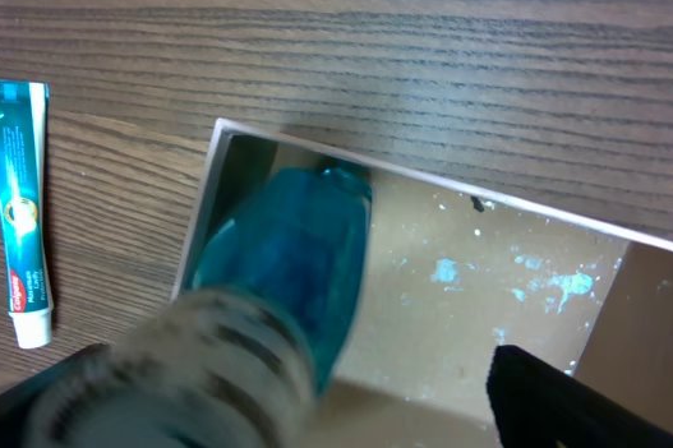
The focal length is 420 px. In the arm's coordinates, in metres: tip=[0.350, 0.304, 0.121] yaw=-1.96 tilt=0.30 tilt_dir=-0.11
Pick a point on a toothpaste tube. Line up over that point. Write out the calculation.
Toothpaste tube: at (9, 101)
Going straight down, the gripper lands at: (317, 249)
Offset right in the image ≈ -0.161 m
Offset up in the image ≈ 0.076 m
Image right, in the arm's axes = (cos(yaw), sin(yaw)) = (cos(-1.96), sin(-1.96)) = (-0.379, -0.925)
Image up, in the arm's axes = (-sin(yaw), cos(yaw)) = (0.925, -0.379)
Move = offset right × image right + offset up × image up = -0.161 × (-0.379, -0.925) + 0.076 × (0.925, -0.379) = (0.131, 0.120) m
Goal = tip + move = (0.350, 0.304) + (0.131, 0.120) = (0.481, 0.424) m
Distance to move = √(0.131² + 0.120²) = 0.178 m
Lined up to begin with (within 0.02 m)? 0.178 ≥ 0.02, so no
